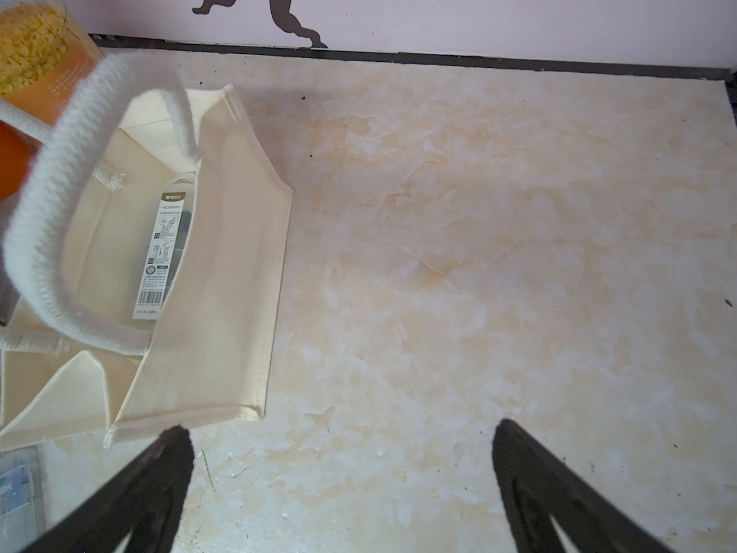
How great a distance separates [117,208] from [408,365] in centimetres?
29.5

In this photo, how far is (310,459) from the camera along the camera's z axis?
289 mm

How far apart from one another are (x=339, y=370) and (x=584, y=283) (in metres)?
0.269

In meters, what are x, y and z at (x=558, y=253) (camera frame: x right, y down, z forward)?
(0.204, -0.024, 0.353)

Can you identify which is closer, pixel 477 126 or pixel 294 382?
pixel 294 382

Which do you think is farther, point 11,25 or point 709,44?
point 709,44

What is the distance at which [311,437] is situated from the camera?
0.294m

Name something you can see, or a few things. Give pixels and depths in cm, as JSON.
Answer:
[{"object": "looped handle", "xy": [55, 215], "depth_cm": 8.1}]

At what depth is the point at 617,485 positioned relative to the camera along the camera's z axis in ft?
0.965

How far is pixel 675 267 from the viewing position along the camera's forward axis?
0.350m

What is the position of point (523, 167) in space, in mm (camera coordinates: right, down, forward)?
(182, -121, 382)

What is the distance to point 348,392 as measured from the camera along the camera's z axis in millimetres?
307

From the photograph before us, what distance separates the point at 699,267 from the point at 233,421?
0.497 metres

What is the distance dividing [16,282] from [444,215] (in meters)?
0.345

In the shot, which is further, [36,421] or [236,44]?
[236,44]

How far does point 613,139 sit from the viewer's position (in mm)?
393

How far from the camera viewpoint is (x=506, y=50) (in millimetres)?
434

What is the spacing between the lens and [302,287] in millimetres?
335
